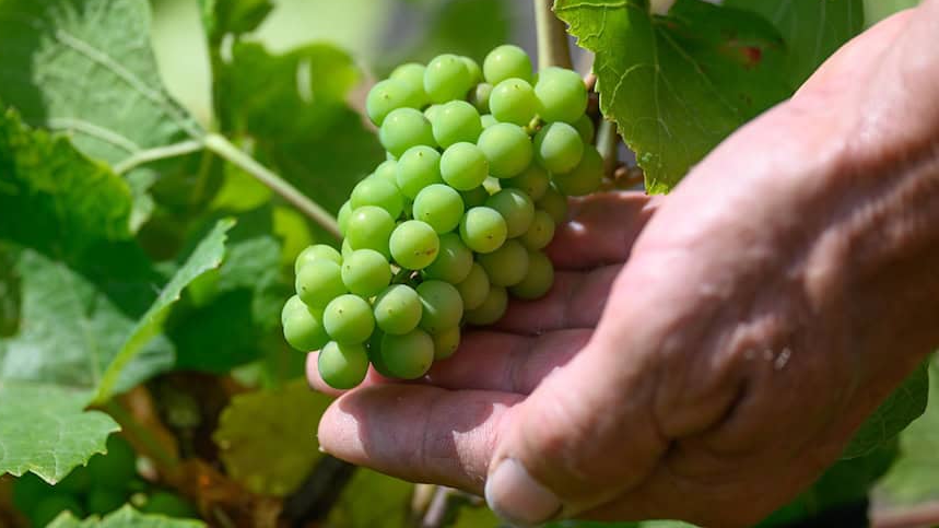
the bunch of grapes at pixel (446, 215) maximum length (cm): 11
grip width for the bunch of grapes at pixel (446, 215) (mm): 69
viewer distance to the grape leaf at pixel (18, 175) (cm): 52
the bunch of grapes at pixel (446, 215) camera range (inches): 17
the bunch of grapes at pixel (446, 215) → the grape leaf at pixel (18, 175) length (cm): 16
